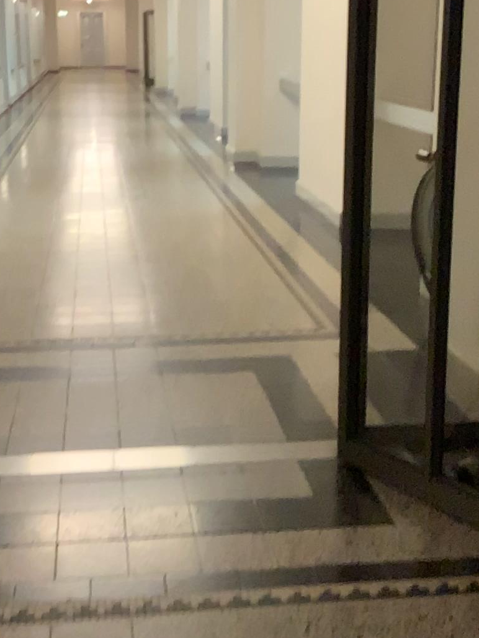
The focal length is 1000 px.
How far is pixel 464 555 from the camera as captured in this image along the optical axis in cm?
289

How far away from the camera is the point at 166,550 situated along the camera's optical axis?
288cm

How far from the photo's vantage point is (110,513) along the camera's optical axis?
309cm

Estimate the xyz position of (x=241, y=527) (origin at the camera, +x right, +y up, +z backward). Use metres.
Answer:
(0.00, -0.62, -3.02)

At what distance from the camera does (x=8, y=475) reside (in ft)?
11.0

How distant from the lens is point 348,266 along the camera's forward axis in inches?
129

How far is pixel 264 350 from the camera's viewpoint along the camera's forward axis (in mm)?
4652

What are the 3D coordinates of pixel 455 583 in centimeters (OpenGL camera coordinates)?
(57, -70, -275)

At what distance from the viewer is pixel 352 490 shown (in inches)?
128

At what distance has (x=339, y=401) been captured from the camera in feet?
11.2

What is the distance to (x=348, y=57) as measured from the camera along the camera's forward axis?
3114mm

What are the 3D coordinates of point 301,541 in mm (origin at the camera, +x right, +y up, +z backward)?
(178, -638, -2951)
